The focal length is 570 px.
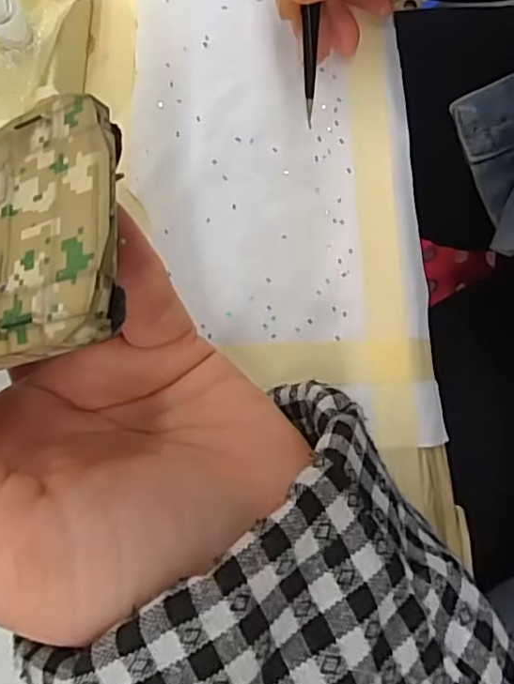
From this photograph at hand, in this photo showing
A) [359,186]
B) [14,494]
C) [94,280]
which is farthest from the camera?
[359,186]

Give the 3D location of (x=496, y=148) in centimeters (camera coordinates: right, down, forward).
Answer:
(15.6, -12.7, 35.5)

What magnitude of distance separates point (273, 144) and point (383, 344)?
0.086 meters

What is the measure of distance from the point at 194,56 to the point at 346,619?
19.3 cm

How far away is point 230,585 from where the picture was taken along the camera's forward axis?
11.5 cm

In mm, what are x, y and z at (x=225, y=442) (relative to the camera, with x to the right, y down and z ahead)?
(-8, 23, 158)

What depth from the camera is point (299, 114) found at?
0.698 ft

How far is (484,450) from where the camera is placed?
1.533ft

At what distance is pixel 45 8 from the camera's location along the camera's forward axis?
0.181 metres

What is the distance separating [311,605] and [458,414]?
385 mm

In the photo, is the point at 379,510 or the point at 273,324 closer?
the point at 379,510

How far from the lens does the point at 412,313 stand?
21.5cm

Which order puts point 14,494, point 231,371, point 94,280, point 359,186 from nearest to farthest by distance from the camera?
point 94,280 < point 14,494 < point 231,371 < point 359,186

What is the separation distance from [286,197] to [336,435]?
107 mm

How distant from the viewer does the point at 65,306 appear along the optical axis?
0.100m

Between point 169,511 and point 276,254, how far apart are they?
0.110m

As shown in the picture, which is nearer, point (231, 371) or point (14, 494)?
point (14, 494)

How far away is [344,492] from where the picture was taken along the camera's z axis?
0.419 ft

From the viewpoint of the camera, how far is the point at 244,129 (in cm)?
21.3

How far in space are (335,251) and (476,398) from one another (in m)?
0.314

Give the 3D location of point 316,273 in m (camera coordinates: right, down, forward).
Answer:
(0.022, -0.027, 0.212)

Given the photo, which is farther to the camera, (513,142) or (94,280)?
(513,142)

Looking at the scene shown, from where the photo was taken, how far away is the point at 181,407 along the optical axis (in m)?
0.165
